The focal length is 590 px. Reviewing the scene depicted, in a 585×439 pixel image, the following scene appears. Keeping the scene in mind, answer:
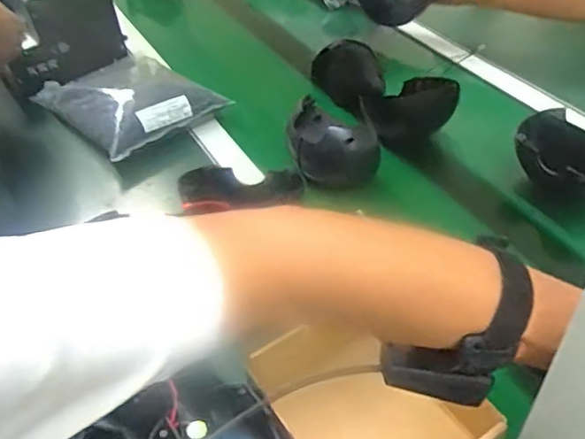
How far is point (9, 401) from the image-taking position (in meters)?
0.248

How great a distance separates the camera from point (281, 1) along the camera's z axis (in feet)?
4.408

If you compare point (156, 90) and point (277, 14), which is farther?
point (277, 14)

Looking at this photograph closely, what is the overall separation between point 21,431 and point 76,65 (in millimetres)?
790

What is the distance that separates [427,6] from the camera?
959 mm

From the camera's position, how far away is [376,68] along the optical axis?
2.989 ft

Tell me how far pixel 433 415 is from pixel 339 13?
35.49 inches

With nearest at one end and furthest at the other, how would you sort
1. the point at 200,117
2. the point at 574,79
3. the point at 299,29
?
1. the point at 200,117
2. the point at 574,79
3. the point at 299,29

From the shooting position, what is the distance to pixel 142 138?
77.2cm

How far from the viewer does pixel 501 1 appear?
0.951m

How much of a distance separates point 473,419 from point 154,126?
54.5cm

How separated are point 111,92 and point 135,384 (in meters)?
0.653

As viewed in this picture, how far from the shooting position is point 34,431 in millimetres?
275

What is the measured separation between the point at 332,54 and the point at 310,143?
0.279 metres

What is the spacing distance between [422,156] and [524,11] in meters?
0.350

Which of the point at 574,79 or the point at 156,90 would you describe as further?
the point at 574,79

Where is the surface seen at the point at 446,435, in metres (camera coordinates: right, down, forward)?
(0.126, 0.177, 0.482)

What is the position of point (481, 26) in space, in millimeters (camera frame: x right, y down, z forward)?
(326, -331, 1011)

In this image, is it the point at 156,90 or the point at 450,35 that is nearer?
the point at 156,90

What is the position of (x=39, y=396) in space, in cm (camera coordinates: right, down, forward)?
(-10.9, 7.6, 25.2)

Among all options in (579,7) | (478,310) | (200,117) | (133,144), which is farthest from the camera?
(579,7)

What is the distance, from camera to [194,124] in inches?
33.01

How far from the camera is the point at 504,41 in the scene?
1.042 m
